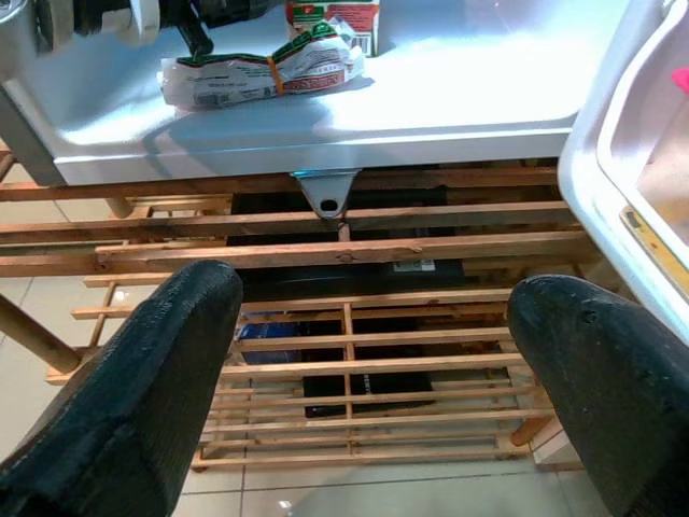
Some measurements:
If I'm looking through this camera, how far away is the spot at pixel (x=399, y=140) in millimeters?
298
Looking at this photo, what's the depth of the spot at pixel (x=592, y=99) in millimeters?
194
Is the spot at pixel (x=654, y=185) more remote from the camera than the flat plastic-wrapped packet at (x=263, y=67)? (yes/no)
no
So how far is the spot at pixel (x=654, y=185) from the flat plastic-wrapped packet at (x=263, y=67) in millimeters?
237
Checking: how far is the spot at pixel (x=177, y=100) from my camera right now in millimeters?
300
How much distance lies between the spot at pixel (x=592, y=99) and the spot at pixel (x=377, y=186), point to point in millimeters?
154
